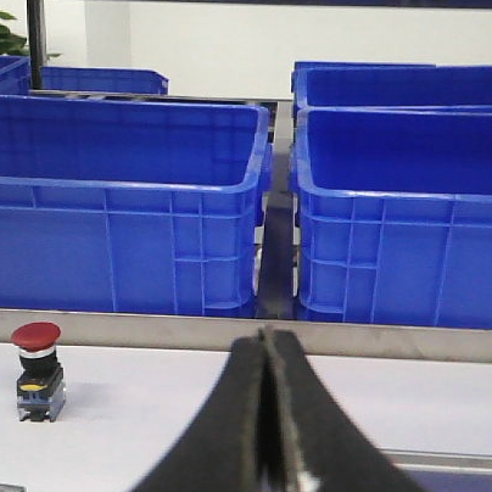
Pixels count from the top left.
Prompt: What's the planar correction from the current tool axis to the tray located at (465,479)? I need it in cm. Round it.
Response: right by 15 cm, down by 27 cm

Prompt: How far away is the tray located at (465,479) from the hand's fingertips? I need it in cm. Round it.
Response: about 39 cm

